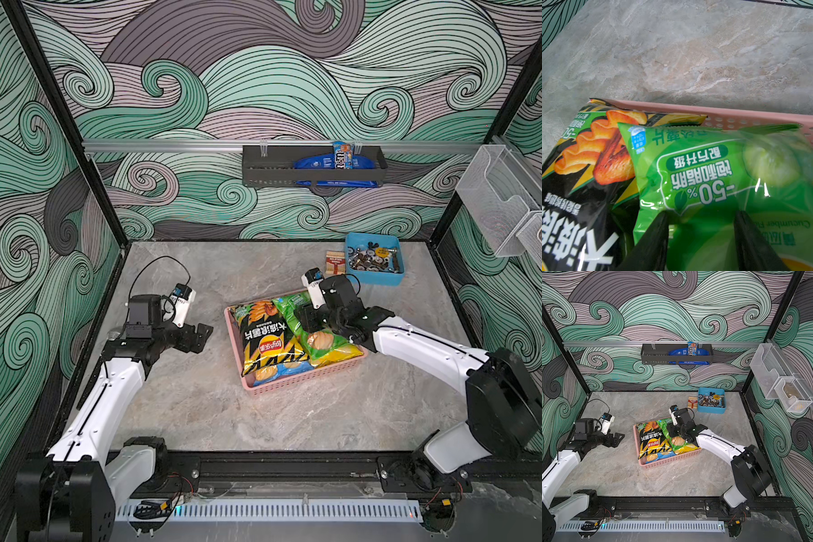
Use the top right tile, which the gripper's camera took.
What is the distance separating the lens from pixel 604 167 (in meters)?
0.140

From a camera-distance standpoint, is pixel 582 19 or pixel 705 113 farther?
pixel 582 19

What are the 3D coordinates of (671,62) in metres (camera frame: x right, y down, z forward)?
(-0.011, -0.138, 0.314)

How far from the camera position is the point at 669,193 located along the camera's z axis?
0.088 m

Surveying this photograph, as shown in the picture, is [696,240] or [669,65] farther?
[669,65]

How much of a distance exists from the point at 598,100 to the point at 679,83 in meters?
0.146

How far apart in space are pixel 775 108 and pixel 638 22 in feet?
1.199

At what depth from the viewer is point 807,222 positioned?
0.074m

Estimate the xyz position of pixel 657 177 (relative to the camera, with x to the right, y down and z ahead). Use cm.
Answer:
(-1.1, 2.3, 9.3)

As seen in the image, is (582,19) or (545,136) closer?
(545,136)

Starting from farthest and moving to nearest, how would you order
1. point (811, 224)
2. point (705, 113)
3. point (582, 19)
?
1. point (582, 19)
2. point (705, 113)
3. point (811, 224)

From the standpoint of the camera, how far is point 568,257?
119 mm

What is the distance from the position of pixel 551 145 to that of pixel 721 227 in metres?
0.379

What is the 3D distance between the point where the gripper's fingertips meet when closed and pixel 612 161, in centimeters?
8.7

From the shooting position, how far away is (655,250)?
0.069 m

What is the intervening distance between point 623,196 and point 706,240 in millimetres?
72

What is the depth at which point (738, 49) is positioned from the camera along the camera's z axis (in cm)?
27.5

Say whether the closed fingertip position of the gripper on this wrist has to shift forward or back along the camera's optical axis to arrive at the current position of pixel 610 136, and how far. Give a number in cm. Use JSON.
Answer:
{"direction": "forward", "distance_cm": 6.0}

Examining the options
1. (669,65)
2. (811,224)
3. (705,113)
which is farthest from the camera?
(669,65)

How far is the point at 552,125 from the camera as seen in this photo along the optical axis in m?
0.359

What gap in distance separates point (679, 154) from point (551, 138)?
1.174 feet

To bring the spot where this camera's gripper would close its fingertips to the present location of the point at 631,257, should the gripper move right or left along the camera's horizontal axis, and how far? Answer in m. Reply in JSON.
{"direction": "left", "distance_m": 0.033}

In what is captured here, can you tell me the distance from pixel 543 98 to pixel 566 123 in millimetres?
103

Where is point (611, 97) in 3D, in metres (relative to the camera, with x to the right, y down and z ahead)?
(-0.132, -0.073, 0.334)

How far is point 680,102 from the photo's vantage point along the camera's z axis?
279mm

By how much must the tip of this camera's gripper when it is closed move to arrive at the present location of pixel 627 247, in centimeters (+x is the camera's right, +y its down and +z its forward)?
(-4.8, 2.3, 1.7)

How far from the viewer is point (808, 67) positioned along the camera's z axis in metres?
0.225
